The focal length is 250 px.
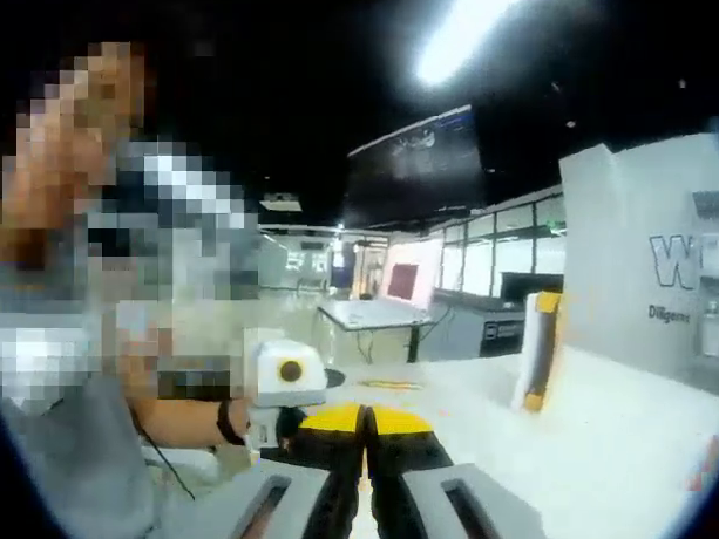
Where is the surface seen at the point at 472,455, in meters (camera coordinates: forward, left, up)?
(0.258, -0.164, -0.269)

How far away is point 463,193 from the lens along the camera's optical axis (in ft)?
1.99

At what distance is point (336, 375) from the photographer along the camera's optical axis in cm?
52.8

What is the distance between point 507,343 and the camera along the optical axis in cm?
205.8

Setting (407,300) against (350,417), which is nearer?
(350,417)

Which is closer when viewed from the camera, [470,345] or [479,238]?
[470,345]

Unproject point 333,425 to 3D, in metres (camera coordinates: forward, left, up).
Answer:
(0.085, 0.011, -0.063)

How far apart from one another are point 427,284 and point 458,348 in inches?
73.08

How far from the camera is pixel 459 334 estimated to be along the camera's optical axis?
7.360 ft

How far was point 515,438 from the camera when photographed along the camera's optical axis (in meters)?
0.28

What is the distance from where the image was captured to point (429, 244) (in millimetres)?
753

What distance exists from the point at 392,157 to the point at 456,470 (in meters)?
0.89

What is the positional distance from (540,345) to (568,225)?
271.4 cm

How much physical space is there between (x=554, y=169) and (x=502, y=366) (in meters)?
3.29

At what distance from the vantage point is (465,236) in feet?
14.90

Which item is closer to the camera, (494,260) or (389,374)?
(389,374)

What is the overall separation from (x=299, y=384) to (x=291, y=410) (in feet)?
0.11

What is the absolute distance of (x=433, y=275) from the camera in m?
0.71

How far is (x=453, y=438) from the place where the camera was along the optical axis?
0.31m

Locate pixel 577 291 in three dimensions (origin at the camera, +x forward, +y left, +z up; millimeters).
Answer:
(1921, -2388, -183)

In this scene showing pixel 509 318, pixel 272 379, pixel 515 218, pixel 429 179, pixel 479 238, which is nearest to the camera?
pixel 272 379

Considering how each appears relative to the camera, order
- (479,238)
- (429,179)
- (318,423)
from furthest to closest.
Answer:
(479,238), (429,179), (318,423)

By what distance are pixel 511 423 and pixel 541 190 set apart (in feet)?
12.73
